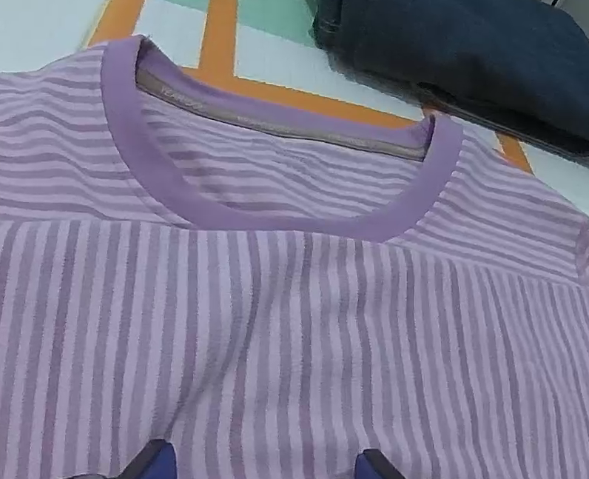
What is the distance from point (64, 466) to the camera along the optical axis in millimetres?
144

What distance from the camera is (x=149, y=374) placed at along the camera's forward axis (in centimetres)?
17.2

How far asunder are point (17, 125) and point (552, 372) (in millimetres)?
266

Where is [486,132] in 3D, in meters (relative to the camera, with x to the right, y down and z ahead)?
(0.141, -0.082, 0.387)

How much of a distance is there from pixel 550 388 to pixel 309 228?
12.9cm

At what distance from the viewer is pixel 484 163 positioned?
0.996 ft

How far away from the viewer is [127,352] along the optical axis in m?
0.174

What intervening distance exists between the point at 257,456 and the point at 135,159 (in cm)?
13.2

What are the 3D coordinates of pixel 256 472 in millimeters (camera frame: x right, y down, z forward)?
(-12, 73, 162)

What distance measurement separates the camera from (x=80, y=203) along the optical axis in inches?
8.15

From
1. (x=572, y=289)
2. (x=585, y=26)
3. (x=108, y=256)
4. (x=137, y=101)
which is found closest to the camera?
(x=108, y=256)

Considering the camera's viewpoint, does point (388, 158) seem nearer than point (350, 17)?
Yes

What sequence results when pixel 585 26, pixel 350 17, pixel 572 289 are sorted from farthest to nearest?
pixel 585 26 > pixel 350 17 > pixel 572 289

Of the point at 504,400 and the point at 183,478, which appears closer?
the point at 183,478

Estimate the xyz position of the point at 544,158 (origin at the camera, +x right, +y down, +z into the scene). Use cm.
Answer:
(19.2, -6.7, 39.4)

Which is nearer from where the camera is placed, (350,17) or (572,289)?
(572,289)

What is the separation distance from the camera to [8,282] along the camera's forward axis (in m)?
0.176

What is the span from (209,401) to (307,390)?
0.115 ft

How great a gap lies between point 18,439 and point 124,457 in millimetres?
34

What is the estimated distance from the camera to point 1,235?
0.186 m

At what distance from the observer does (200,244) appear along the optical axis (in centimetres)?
20.6

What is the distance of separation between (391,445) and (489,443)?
0.046 meters

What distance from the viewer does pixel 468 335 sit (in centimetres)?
22.8
